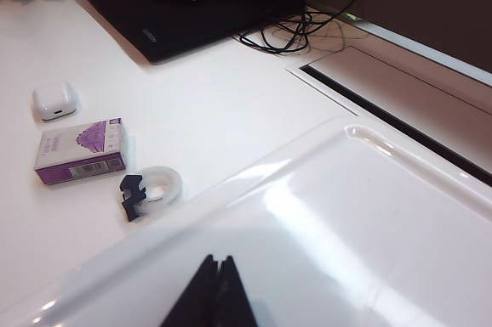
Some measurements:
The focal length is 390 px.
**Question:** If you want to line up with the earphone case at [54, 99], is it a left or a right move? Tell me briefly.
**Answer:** Left, judging by the image.

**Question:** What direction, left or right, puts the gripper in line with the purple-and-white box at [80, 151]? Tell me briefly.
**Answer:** The answer is left.

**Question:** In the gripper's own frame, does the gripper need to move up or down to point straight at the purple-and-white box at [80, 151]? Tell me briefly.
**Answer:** Move down.

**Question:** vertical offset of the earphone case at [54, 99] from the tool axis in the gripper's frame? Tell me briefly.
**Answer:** Move 12.5 cm down.

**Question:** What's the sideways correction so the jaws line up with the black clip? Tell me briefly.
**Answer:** Roughly 10.2 cm left.

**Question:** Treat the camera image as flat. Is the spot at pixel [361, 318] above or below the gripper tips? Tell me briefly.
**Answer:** In the camera image, the spot at pixel [361, 318] is below the gripper tips.

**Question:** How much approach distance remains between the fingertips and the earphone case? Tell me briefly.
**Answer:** 31.7 cm or so.

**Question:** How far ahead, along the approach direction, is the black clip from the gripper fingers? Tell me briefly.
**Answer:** 19.2 cm in the pointing direction.

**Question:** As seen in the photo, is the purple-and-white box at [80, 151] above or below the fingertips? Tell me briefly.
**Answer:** The purple-and-white box at [80, 151] appears above the fingertips in the photo.

